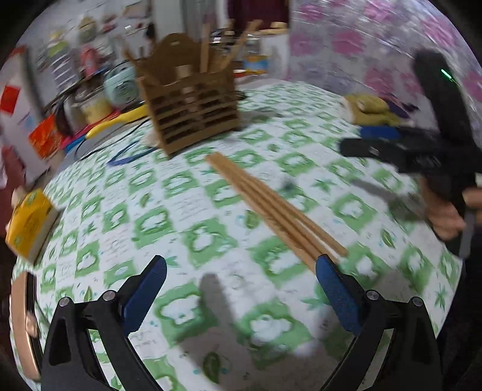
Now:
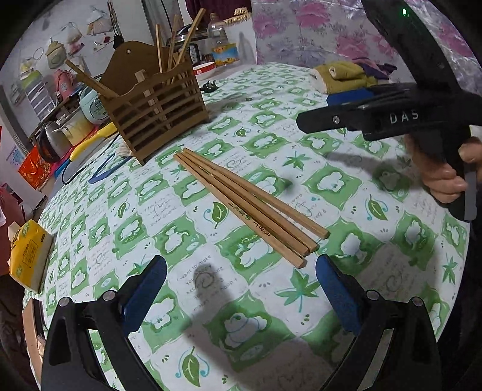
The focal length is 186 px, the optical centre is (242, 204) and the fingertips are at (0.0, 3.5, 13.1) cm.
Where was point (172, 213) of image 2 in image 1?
[202, 213]
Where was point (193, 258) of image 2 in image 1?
[223, 260]
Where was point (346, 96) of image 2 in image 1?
[374, 131]
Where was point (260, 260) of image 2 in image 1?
[289, 269]
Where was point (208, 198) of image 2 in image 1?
[240, 204]
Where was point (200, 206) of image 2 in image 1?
[233, 211]
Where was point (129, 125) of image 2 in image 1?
[165, 117]
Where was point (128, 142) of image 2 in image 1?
[160, 133]
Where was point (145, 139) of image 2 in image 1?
[178, 134]
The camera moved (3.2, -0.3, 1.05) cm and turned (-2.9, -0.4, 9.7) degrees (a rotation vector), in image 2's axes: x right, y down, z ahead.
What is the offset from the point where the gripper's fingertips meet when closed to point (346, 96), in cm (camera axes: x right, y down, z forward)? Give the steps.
Same point in image 1: (374, 131)
Lens distortion: too large to triangulate
Depth by eye ≈ 16.1 cm
Right of the camera ≈ 12.0 cm
Down from the camera ≈ -12.4 cm
Offset = (right, down, depth) - fingertips = (12.0, -12.4, 16.1) - (0.0, 3.5, 13.1) = (12.0, -15.9, 3.0) cm
Between the fingers? no
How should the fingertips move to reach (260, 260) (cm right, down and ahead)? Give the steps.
Same point in image 1: (289, 269)
Lens distortion: small
Corrected for the turn = (289, 269) rotated by (2.9, 0.4, -9.7) degrees = (299, 250)
Disparity in x = 299 - 260 = 39 px
Pixels from centre = 299 - 242 = 57 px
Depth = (focal length · move right - pixels from centre · move ahead) / disparity = (186 · 3.2 - 57 · 1.05) / 39 = (595.2 - 59.85) / 39 = 535.35 / 39 = 13.7 cm
Right of the camera = (x - centre x) · depth / focal length = (260 - 242) · 13.7 / 186 = 1.3 cm
Down from the camera = (y - centre y) · depth / focal length = (260 - 204) · 13.7 / 186 = 4.1 cm
Offset = (right, down, depth) - fingertips = (1.3, 4.1, 13.7) - (0.0, 3.5, 13.1) = (1.3, 0.6, 0.6) cm
Between the fingers? yes
